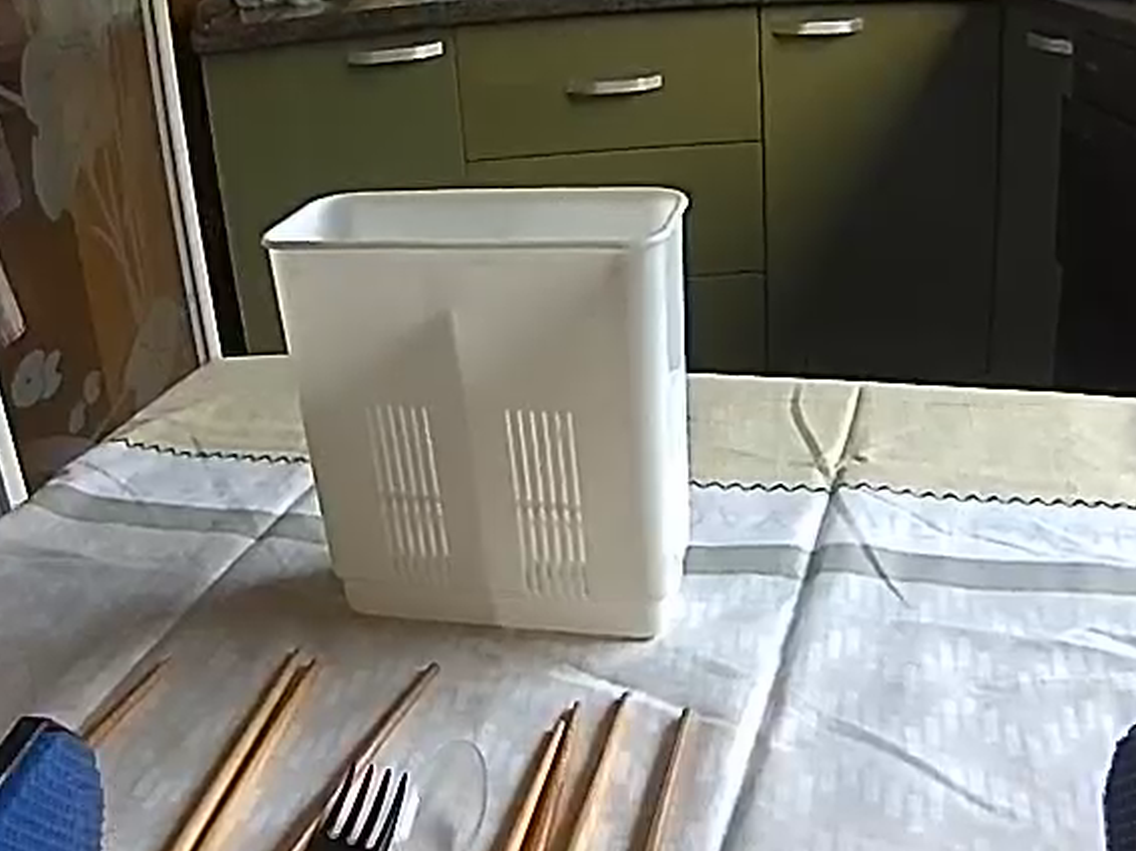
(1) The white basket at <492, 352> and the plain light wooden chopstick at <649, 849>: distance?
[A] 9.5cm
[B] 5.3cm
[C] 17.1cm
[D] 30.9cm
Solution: [C] 17.1cm
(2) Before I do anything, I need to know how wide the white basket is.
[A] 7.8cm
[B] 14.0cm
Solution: [B] 14.0cm
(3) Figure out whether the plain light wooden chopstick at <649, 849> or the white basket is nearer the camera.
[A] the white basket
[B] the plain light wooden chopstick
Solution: [B] the plain light wooden chopstick
